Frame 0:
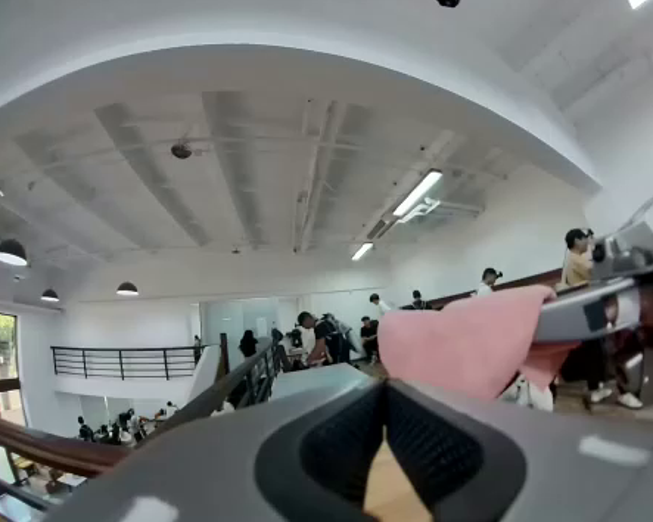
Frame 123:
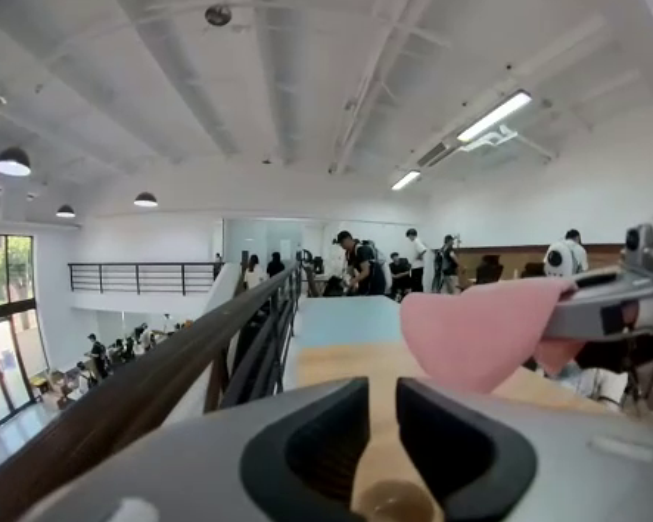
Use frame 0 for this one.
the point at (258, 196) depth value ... 4.19 m
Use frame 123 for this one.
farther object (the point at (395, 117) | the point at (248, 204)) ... The point at (248, 204)
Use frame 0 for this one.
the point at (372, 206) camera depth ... 4.52 m
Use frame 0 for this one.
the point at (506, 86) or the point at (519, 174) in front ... The point at (506, 86)
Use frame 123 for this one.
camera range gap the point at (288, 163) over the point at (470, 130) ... 3.43 m
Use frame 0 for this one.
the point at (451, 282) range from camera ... 4.27 m
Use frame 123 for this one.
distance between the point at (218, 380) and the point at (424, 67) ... 5.55 m
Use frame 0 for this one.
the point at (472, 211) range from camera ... 3.44 m
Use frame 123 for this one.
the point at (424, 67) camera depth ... 2.07 m
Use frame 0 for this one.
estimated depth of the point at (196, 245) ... 5.93 m
